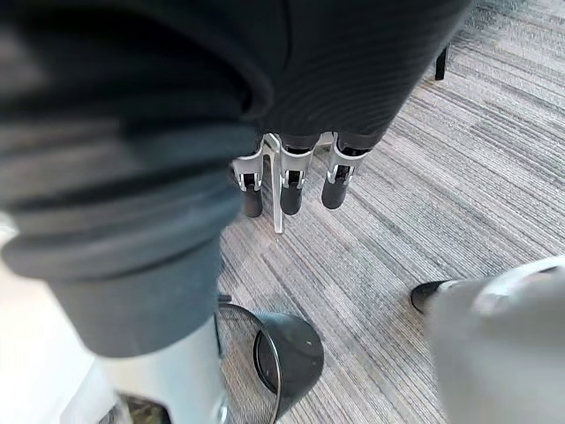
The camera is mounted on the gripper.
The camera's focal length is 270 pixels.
Q1. How much farther into the scene does the spot at pixel x=532, y=227 lie than the spot at pixel x=221, y=407? I need it in cm. Spell it out.
A1. thirty-eight centimetres

Q2. Need depth of the spot at pixel x=272, y=310 from the camera. I need it in cm. Spell it out.
A2. sixty-seven centimetres

Q3. 90 centimetres — is the spot at pixel x=350, y=229 closer than that to the camera?
A3. yep

Q4. Please compute the straight-line distance between the spot at pixel x=221, y=407 and the spot at pixel x=406, y=285. I need it in cm. Spell it out.
A4. fifty-four centimetres

